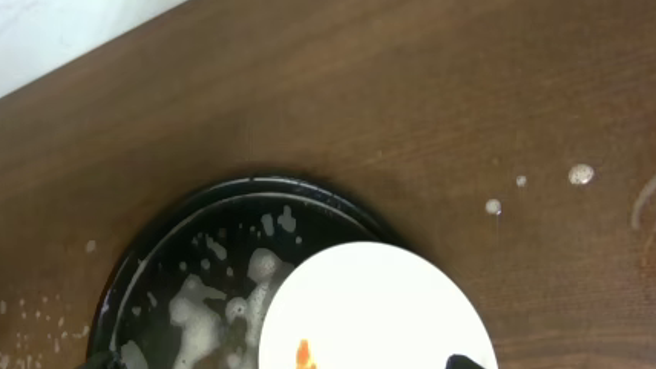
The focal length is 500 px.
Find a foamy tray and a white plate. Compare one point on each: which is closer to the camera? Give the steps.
Foamy tray: pixel (207, 264), depth ≈ 46.9 cm
White plate: pixel (380, 313), depth ≈ 38.4 cm
Comparison: 38.4 < 46.9
Closer to the camera: white plate
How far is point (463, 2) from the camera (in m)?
0.406
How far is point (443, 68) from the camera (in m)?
0.404
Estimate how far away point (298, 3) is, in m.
0.483
